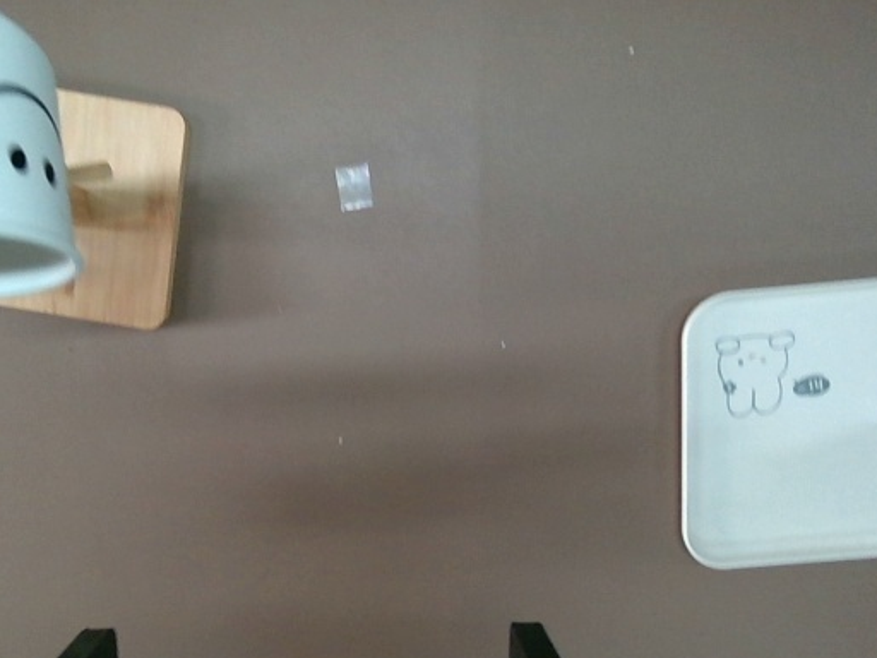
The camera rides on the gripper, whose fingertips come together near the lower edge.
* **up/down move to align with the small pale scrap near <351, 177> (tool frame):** up 189 millimetres
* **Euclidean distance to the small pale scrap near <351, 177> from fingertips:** 390 millimetres
